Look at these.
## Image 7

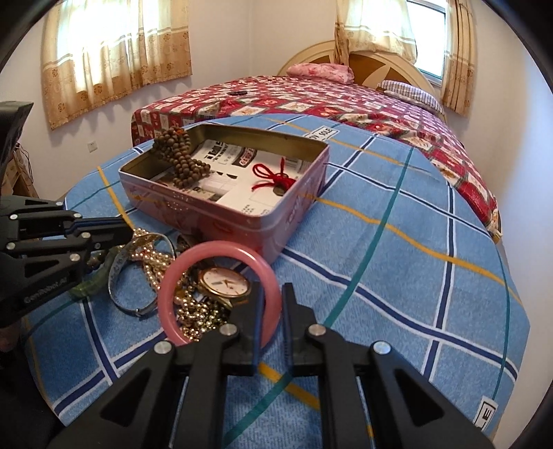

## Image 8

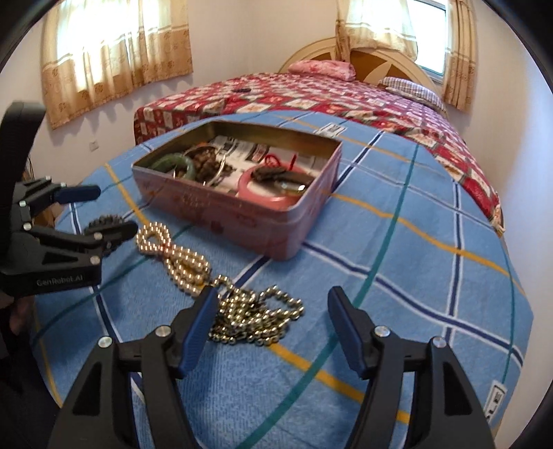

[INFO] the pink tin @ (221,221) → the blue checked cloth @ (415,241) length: 171 mm
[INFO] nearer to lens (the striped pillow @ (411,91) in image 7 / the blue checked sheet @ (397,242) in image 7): The blue checked sheet
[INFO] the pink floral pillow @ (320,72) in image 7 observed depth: 1460 mm
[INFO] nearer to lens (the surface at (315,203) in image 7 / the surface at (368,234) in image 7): The surface at (368,234) in image 7
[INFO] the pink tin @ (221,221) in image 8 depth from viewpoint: 162 mm
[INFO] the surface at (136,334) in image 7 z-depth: 110 mm
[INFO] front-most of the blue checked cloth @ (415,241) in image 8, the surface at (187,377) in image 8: The surface at (187,377) in image 8
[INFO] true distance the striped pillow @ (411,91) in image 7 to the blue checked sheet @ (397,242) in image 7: 1955 mm
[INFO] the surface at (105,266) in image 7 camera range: 136 mm
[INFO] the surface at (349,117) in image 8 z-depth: 424 mm
